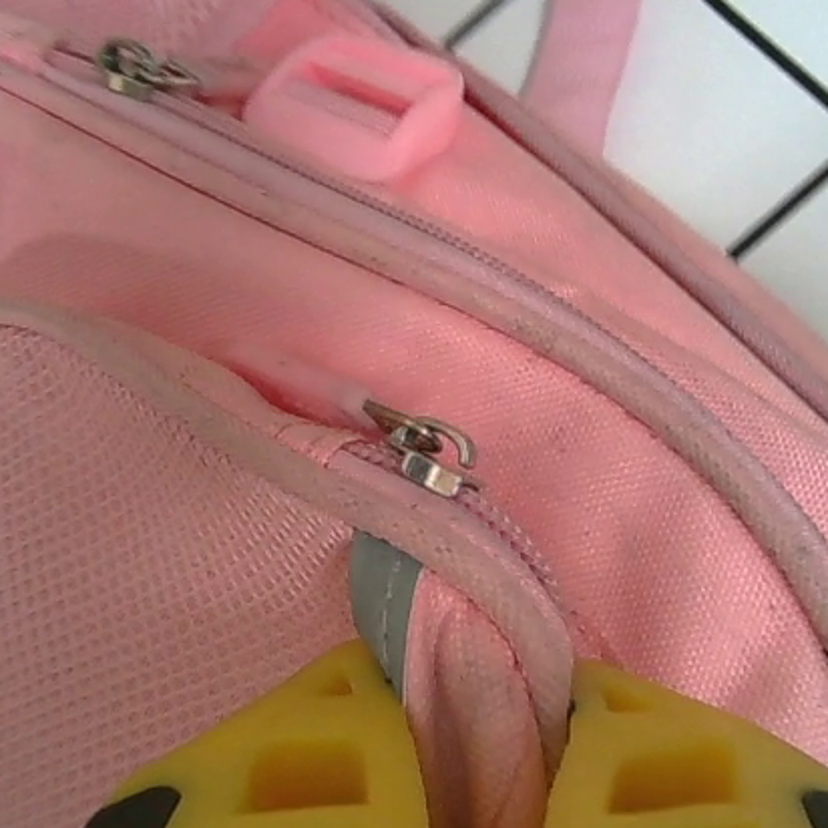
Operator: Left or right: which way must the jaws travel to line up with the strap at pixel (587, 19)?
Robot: Right
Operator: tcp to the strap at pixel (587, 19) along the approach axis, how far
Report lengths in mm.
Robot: 179 mm
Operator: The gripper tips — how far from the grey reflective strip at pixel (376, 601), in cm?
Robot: 2.2 cm
